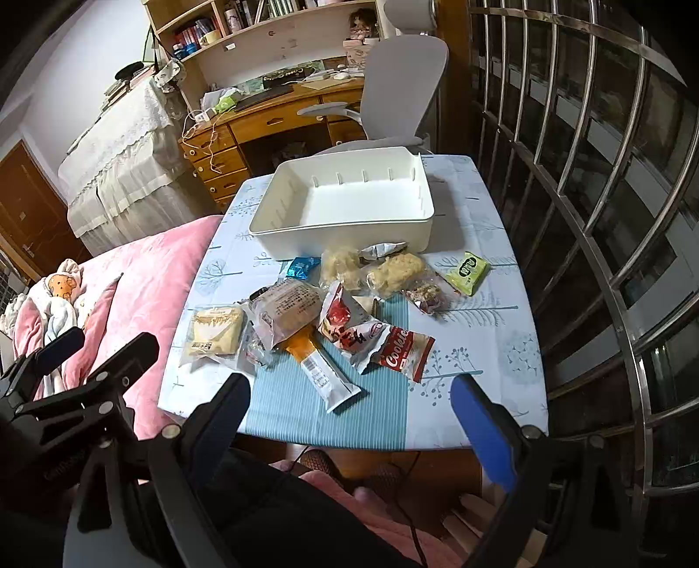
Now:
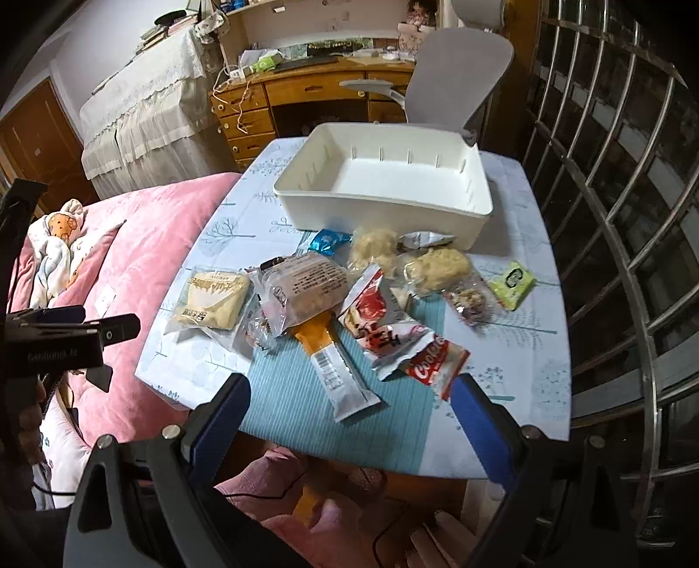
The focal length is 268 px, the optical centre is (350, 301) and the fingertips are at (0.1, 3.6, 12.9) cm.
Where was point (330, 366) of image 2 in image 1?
[316, 369]
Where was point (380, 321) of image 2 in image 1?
[347, 325]
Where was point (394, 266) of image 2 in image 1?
[358, 278]
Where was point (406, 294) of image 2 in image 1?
[371, 300]
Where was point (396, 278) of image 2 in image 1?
[362, 288]
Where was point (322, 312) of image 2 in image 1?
[304, 326]
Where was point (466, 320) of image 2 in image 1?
[426, 312]
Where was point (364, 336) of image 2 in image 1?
[337, 339]
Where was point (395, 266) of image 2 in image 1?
[359, 278]
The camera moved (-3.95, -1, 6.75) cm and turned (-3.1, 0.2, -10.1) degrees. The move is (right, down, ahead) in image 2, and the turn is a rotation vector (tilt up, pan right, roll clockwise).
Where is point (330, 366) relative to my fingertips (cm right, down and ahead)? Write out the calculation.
Match in image 1: (316, 369)
Lens distortion: small
Without the rotation = (316, 369) rotated by (3.1, -0.2, 10.1) degrees = (305, 347)
Shift in x = 305 − 330 = -25 px
Pixels from centre = 305 − 350 = -45 px
Depth = (focal length × move right − pixels from centre × move ahead) / shift = (268 × (-3.95) − (-45) × 6.75) / (-25) = (-1058.6 − (-303.75)) / (-25) = -754.85 / (-25) = 30.2 cm
Right of the camera ≈ -2.4 cm
Down from the camera ≈ 7.6 cm
Offset = (right, down, depth) − fingertips = (-2.4, 7.6, 30.2) − (0.1, 3.6, 12.9) = (-2.5, 4.0, 17.3) cm
Between the fingers? no
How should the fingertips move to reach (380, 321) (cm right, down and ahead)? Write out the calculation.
Match in image 1: (347, 325)
Lens distortion: small
Without the rotation = (347, 325) rotated by (3.1, -0.2, 10.1) degrees = (343, 310)
Shift in x = 343 − 380 = -37 px
Pixels from centre = 343 − 350 = -7 px
Depth = (focal length × move right − pixels from centre × move ahead) / shift = (268 × (-3.95) − (-7) × 6.75) / (-37) = (-1058.6 − (-47.25)) / (-37) = -1011.35 / (-37) = 27.3 cm
Right of the camera = (x − centre x) × depth / focal length = (380 − 350) × 27.3 / 268 = 3.1 cm
Down from the camera = (y − centre y) × depth / focal length = (321 − 301) × 27.3 / 268 = 2.0 cm
Offset = (right, down, depth) − fingertips = (3.1, 2.0, 27.3) − (0.1, 3.6, 12.9) = (3.0, -1.6, 14.4) cm
Between the fingers? no
